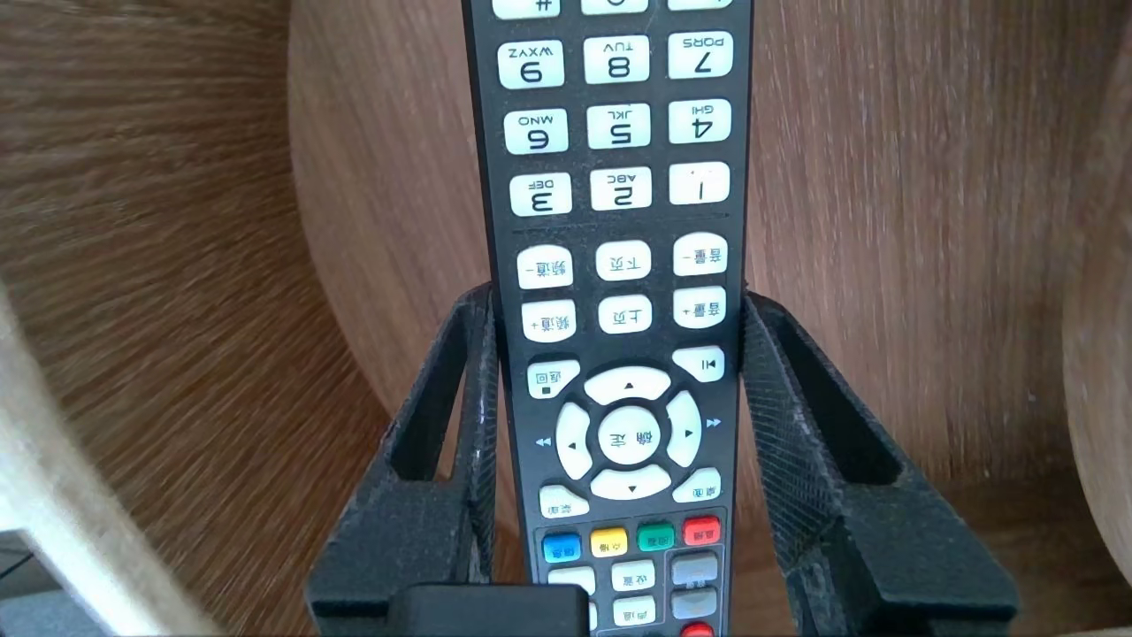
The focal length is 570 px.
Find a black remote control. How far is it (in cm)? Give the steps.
Location: (620, 176)
Edges: (500, 318), (739, 318)
Apparent size = 739 - 500 = 239 px
Actual size: about 4.6 cm
Depth = focal length * actual size / apparent size = 570 * 4.6 / 239 = 11.0 cm
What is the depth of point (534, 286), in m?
0.106
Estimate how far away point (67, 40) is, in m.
0.106
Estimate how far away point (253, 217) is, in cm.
16.7
